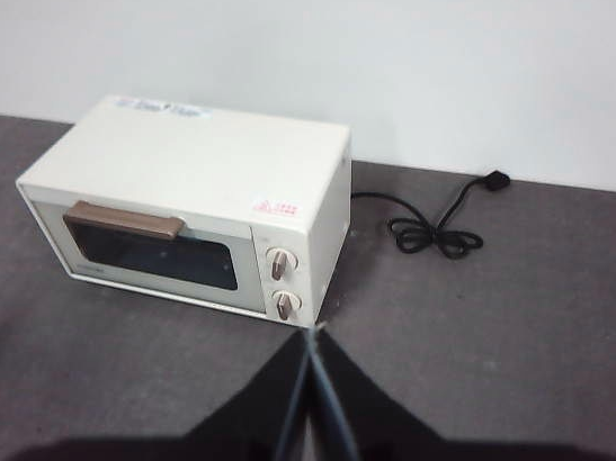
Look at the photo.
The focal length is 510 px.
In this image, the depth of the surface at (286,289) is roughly 593mm.
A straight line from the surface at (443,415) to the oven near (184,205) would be 380mm long.
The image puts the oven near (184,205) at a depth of 549mm.
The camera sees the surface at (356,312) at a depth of 692mm.
